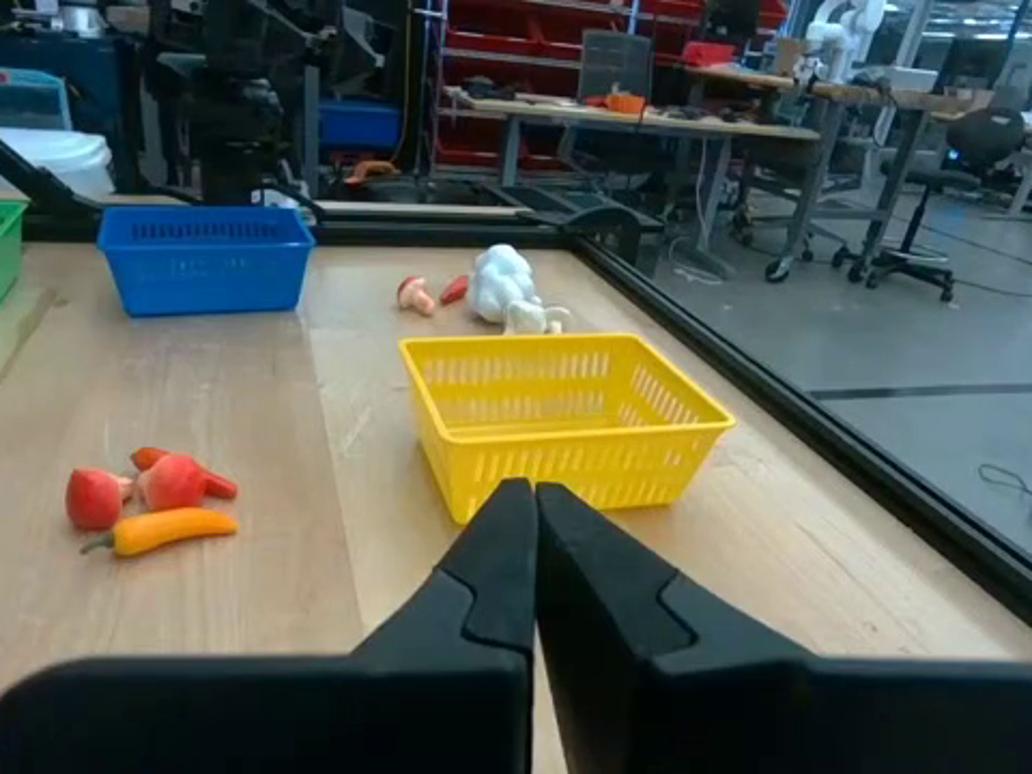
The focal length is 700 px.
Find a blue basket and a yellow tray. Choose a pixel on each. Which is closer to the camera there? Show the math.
Blue basket: at (201, 259), depth ≈ 50.4 cm
Yellow tray: at (568, 409), depth ≈ 43.1 cm
Comparison: 43.1 < 50.4
Closer to the camera: yellow tray
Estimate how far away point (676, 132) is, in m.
3.287
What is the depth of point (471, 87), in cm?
340.4
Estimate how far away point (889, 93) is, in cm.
322.3
